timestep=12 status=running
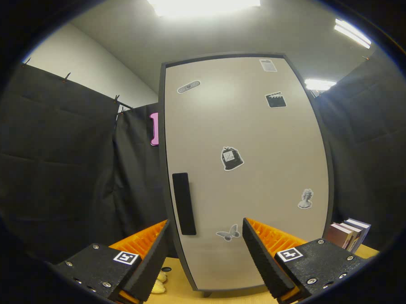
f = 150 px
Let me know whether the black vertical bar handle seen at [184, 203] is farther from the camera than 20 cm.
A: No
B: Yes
B: Yes
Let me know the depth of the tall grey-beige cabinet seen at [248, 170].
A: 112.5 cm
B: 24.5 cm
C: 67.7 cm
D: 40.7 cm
B: 24.5 cm
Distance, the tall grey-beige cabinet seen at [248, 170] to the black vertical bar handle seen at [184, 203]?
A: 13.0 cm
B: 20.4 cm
A: 13.0 cm
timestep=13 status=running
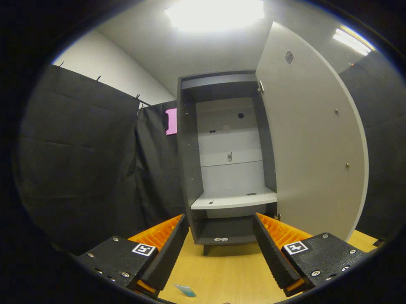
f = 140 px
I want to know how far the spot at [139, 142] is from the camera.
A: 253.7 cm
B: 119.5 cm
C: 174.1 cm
B: 119.5 cm
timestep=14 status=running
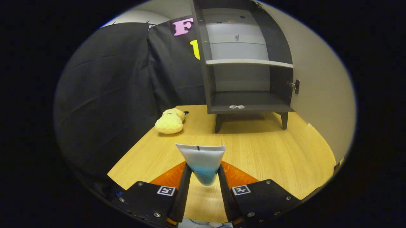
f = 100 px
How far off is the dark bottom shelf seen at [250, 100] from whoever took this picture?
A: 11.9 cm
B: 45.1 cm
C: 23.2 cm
B: 45.1 cm
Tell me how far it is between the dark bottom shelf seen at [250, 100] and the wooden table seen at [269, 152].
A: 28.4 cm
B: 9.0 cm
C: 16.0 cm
A: 28.4 cm
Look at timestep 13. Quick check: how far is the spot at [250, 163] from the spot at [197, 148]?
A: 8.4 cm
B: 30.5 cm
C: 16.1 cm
B: 30.5 cm
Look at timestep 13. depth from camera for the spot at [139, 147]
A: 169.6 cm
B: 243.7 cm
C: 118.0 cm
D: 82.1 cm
C: 118.0 cm
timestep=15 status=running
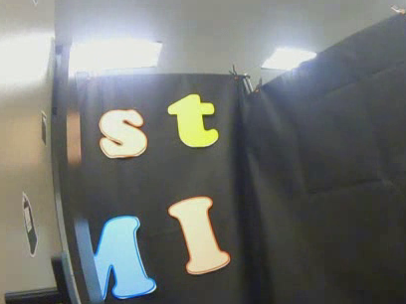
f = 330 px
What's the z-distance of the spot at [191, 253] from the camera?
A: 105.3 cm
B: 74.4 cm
A: 105.3 cm
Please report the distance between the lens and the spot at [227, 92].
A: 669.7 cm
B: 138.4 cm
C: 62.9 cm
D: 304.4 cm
B: 138.4 cm
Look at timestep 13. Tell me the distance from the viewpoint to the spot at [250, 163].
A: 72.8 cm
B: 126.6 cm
A: 72.8 cm
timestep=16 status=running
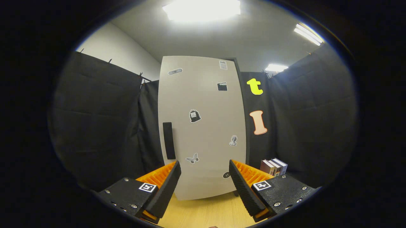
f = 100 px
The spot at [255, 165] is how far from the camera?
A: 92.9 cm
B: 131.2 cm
A: 92.9 cm
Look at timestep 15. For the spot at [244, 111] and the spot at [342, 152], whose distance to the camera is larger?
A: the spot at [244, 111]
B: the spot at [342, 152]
A: the spot at [244, 111]
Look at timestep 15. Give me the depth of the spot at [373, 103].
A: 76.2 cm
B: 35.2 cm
A: 76.2 cm
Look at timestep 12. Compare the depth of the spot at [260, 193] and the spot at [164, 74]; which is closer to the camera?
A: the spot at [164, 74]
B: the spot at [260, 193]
B: the spot at [260, 193]
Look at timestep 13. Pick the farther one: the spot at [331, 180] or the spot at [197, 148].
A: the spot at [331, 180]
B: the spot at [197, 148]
B: the spot at [197, 148]
